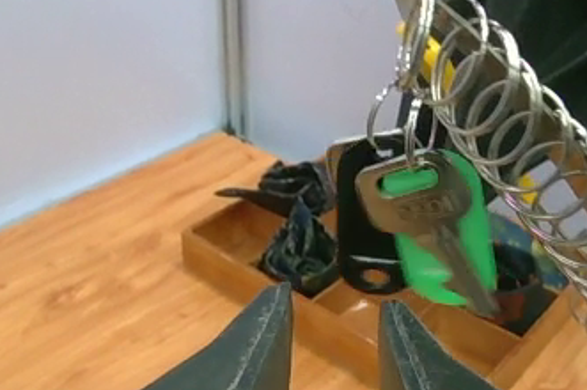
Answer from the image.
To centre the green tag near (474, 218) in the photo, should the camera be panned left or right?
right
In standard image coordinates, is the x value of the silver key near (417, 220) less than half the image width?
no
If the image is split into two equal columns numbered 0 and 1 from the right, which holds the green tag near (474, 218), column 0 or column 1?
column 0
